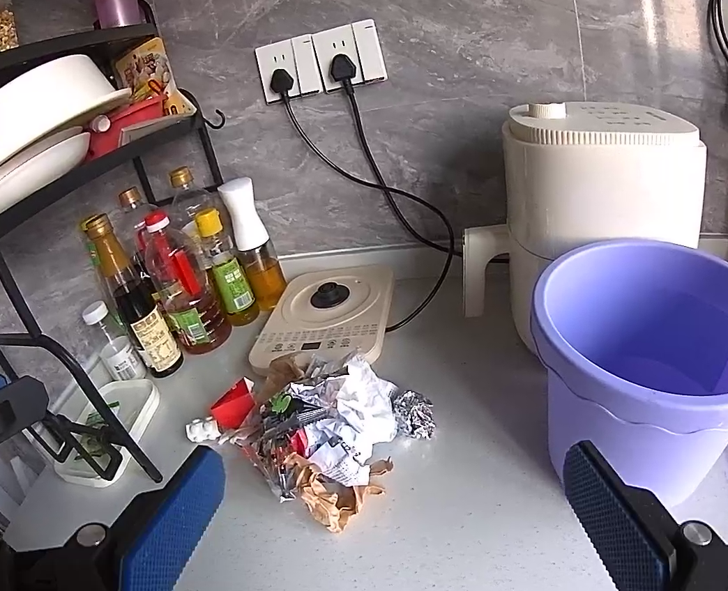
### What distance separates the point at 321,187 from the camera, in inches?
24.5 inches.

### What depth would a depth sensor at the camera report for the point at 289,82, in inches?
20.6 inches from the camera.

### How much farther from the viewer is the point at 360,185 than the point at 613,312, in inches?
The gap is 10.9 inches.

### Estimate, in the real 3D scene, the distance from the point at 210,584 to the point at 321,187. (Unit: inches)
Around 20.8 inches, point to point.

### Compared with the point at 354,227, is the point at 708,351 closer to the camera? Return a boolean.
True

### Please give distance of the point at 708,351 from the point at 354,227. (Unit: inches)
It comes to 19.8 inches.

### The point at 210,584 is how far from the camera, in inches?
Roughly 11.5 inches from the viewpoint.

